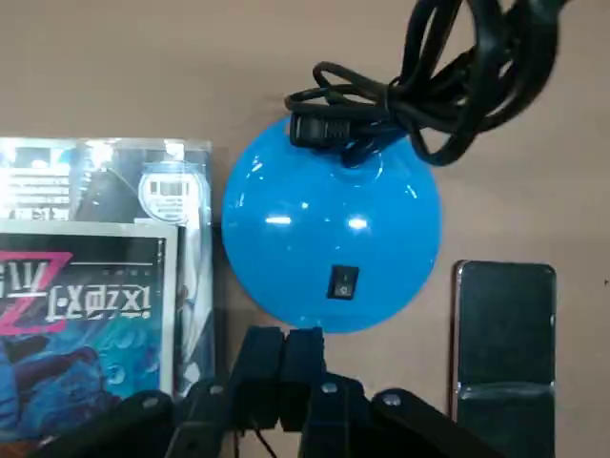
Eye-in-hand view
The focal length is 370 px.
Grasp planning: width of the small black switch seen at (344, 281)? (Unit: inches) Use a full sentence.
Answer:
The small black switch seen at (344, 281) is roughly 0.6 inches across.
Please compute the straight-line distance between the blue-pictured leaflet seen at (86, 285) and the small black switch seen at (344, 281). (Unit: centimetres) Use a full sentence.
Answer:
The estimated distance from the small black switch seen at (344, 281) to the blue-pictured leaflet seen at (86, 285) is 13.6 centimetres.
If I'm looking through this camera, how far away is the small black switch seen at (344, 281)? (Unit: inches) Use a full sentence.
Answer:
The small black switch seen at (344, 281) has a depth from the camera of 7.8 inches.
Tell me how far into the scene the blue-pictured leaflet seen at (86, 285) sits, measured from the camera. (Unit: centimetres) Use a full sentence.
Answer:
Seen from the camera, the blue-pictured leaflet seen at (86, 285) lies at a depth of 19.2 centimetres.
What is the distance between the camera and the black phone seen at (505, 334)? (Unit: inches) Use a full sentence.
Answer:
From the lens, the black phone seen at (505, 334) is about 9.7 inches away.
